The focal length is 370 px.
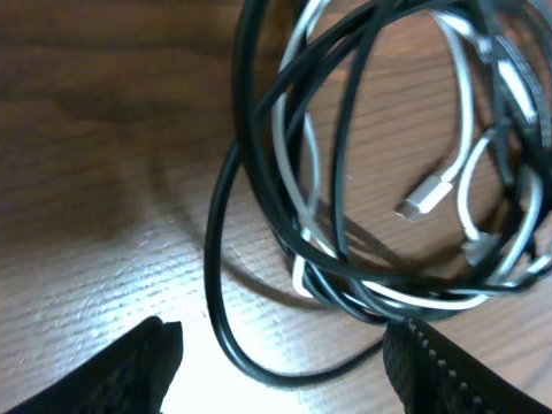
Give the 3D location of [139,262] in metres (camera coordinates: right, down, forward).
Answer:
(-0.047, 0.019, 0.129)

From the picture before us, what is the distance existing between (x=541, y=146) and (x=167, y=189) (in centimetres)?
16.8

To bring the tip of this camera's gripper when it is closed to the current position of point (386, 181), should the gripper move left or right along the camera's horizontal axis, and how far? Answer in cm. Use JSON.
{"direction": "right", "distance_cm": 4.6}

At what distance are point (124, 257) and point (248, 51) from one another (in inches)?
3.22

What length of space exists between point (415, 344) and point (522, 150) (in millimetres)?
140

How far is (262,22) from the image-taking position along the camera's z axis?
12.9cm

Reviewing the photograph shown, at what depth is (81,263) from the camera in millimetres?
122

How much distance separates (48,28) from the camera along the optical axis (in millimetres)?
108

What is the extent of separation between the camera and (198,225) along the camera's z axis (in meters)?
0.134

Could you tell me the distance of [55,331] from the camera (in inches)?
4.85

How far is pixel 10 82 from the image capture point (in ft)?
0.352

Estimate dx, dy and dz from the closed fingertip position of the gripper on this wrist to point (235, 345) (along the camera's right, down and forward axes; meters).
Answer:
(-0.017, 0.020, 0.049)

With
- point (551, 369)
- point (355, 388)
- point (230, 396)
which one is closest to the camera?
point (230, 396)

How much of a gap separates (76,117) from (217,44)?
5.1 cm

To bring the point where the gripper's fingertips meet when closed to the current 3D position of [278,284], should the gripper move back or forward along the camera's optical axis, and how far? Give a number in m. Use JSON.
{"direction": "forward", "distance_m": 0.054}

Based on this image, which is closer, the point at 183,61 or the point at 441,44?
the point at 183,61

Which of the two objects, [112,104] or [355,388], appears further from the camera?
[355,388]

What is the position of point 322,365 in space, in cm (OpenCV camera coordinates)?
(2.1, 7.0, 16.4)

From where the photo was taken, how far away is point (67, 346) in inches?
4.93

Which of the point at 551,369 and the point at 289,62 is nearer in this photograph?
the point at 289,62

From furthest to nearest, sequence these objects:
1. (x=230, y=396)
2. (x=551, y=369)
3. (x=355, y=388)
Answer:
1. (x=551, y=369)
2. (x=355, y=388)
3. (x=230, y=396)

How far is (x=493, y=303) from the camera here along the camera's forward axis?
19.9 centimetres

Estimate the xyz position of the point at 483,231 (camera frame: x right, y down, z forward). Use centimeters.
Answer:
(10.5, 1.3, 18.6)

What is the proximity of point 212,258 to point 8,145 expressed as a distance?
7.0 centimetres

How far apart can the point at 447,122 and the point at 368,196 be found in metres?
0.051

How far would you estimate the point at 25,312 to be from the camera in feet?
0.391

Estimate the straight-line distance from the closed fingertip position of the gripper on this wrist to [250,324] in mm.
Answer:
56
